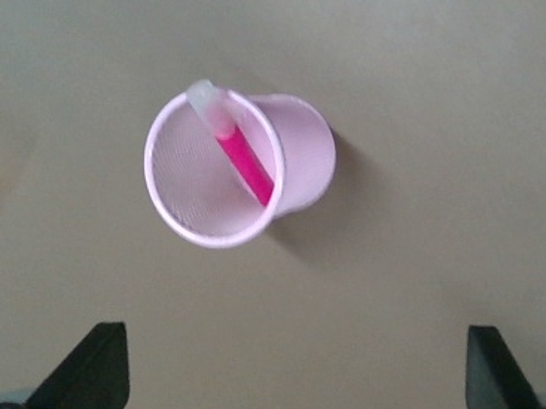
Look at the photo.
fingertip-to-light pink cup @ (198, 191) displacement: left by 7.6 cm; up by 1.3 cm; forward by 20.7 cm
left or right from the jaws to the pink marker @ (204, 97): left
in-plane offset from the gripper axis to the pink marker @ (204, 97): left by 5.9 cm; up by 7.3 cm
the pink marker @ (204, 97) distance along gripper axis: 15.1 cm
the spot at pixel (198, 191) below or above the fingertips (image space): above
